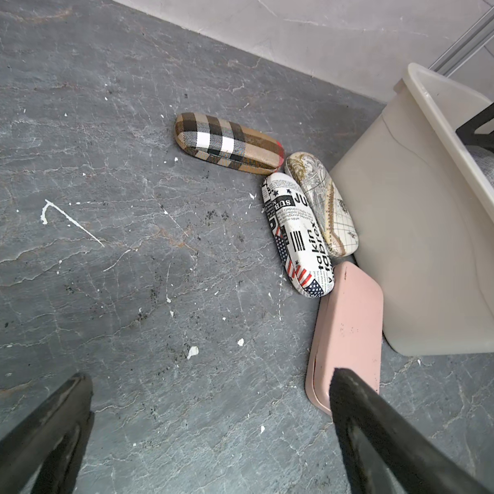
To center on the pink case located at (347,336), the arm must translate right.
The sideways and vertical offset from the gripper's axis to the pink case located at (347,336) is 14.5 centimeters right and 13.7 centimeters down.
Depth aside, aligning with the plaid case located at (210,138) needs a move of 0.3 centimeters left and 3.6 centimeters up.
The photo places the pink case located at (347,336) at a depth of 29.7 centimeters.
